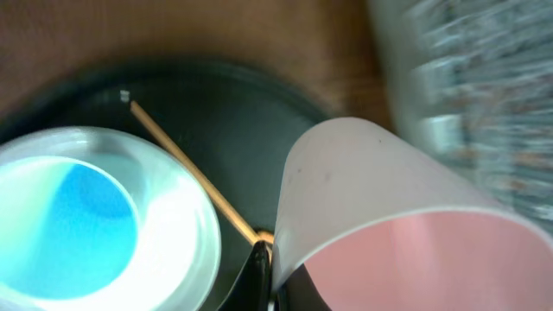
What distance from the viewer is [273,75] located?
0.216 meters

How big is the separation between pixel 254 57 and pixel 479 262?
0.183 meters

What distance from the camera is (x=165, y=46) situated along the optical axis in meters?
0.200

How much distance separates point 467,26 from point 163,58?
200 millimetres

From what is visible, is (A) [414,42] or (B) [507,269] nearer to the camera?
(B) [507,269]

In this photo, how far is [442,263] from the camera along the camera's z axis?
0.122 m

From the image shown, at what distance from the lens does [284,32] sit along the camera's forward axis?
213 mm

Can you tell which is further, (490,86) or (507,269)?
(490,86)

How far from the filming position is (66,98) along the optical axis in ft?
0.630

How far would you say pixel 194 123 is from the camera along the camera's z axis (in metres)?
0.210

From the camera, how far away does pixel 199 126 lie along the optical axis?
0.212 meters

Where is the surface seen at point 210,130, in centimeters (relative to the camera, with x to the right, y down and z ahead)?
(-5.1, -1.9, 21.4)

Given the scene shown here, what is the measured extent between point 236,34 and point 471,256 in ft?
0.639

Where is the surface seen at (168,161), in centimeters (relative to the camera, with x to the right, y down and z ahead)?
(-8.0, 0.4, 20.7)

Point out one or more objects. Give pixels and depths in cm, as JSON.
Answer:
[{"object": "light blue cup", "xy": [82, 219], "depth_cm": 20.3}, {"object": "pink cup", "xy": [390, 233], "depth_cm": 13.5}]

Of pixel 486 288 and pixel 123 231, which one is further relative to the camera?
pixel 123 231

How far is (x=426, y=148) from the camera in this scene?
8.86 inches

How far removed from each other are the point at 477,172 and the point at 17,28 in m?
0.320
